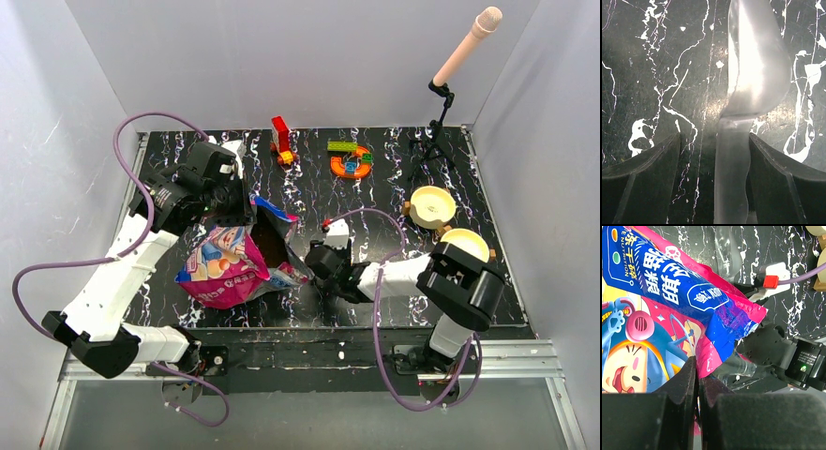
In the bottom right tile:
**Question:** Depth to the bag seen at [647, 305], please. Answer in centimeters.
**Answer:** 14.6 centimeters

**Question:** Which object, point [605, 389] or point [809, 346], has more distance to the camera?
**Answer:** point [809, 346]

**Question:** I want to know how far point [686, 285] is from the camera. Answer in centimeters.
**Answer:** 12.2 centimeters

**Question:** How far is point [799, 383] from point [709, 356] (centimeters)?
**Answer:** 26.6 centimeters

**Question:** Can you tell how far point [641, 306] is from the camera (centimeters)?
**Answer:** 14.8 centimeters

**Question:** How far does point [799, 383] lie from the point of view of this shot (centimeters)?
**Answer:** 31.7 centimeters

